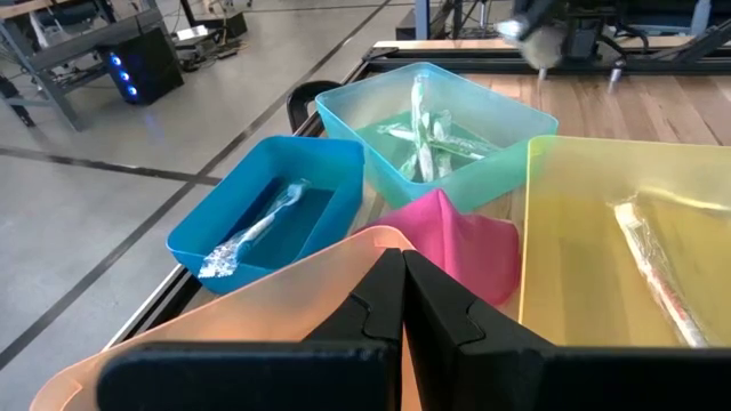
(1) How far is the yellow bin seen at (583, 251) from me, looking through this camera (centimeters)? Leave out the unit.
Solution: 33.2
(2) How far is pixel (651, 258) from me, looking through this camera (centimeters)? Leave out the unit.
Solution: 30.6
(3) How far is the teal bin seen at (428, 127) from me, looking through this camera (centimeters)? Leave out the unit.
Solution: 48.3
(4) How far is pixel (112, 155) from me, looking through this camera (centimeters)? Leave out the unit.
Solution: 249.0
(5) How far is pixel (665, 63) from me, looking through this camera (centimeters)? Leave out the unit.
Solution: 56.4
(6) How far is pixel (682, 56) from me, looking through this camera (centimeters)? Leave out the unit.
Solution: 55.4
